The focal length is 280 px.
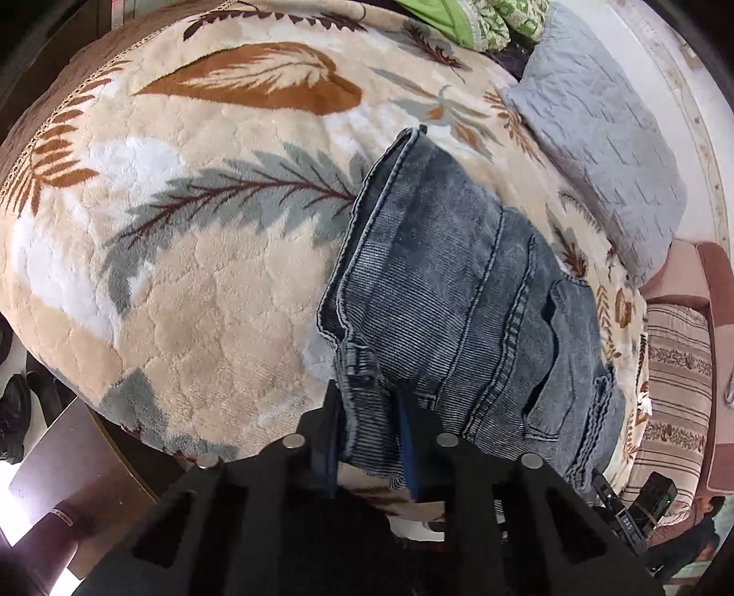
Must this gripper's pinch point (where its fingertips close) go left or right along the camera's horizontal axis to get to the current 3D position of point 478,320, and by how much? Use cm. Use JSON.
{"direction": "right", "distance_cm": 5.9}

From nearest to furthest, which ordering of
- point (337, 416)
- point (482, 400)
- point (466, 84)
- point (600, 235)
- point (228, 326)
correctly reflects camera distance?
point (337, 416)
point (228, 326)
point (482, 400)
point (466, 84)
point (600, 235)

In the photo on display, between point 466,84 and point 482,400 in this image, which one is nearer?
point 482,400

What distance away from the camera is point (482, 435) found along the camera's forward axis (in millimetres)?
140

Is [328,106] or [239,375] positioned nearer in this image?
[239,375]

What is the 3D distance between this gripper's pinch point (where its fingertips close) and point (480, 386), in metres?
0.06

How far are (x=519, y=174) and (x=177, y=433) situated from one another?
401mm

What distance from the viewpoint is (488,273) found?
0.469 feet

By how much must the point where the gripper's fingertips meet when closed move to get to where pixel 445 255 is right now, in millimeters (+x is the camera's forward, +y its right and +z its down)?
(1, 39, -64)

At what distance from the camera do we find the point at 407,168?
0.413ft

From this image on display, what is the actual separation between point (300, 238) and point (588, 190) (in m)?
0.58

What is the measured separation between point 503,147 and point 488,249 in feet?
0.79

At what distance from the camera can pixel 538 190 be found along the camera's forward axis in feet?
0.99

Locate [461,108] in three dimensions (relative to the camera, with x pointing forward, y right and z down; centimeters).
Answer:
(25.3, 11.4, -24.6)

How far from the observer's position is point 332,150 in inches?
5.93

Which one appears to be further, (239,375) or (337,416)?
(239,375)

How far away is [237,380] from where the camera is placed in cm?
11.5

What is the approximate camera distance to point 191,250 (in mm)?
110

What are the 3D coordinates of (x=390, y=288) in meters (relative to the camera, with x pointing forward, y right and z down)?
(0.121, 0.011, -0.012)

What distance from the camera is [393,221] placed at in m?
0.12

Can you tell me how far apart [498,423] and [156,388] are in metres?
0.18

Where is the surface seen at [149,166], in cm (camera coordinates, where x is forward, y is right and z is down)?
(10.1, -11.5, -8.0)

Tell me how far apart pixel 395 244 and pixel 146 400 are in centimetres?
13.5

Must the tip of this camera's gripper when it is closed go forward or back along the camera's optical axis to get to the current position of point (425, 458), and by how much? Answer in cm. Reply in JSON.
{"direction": "back", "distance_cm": 5.8}

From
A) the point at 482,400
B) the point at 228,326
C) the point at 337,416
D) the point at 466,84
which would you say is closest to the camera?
the point at 337,416

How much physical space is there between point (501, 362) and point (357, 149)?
0.16 meters

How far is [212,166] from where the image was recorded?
4.61 inches
